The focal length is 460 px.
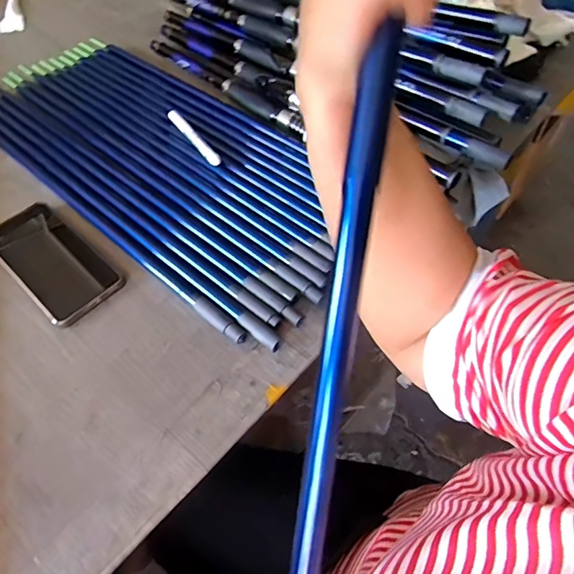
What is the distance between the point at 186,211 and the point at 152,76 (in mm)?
277

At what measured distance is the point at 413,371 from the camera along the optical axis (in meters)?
0.354

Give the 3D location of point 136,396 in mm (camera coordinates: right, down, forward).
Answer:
(-129, 93, 389)

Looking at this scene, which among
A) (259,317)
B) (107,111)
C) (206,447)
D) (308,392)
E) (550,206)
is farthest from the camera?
(550,206)

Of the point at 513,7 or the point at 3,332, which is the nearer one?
the point at 3,332

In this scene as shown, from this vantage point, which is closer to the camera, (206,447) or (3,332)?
(206,447)

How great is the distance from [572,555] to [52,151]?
2.068ft

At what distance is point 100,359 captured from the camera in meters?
0.411

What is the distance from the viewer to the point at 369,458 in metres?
1.113

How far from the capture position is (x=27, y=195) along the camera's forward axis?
529 millimetres

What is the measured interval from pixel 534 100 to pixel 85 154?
53.4 cm

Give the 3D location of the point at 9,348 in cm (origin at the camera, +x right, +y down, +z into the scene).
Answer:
(-25.7, 5.7, 42.2)

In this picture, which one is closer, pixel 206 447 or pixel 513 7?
pixel 206 447

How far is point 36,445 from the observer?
1.220ft

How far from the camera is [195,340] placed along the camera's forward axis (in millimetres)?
420

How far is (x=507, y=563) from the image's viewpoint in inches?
8.54

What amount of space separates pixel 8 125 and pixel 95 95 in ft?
0.397

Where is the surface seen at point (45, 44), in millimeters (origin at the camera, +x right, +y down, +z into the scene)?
(-399, -401, 753)

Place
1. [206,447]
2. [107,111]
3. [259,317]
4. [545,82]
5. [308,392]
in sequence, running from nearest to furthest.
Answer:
1. [206,447]
2. [259,317]
3. [107,111]
4. [545,82]
5. [308,392]

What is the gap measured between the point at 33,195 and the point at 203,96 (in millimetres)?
256

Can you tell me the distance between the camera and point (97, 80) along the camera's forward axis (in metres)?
0.666

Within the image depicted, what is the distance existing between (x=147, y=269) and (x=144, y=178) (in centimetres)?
14.0

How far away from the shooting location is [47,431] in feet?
1.243
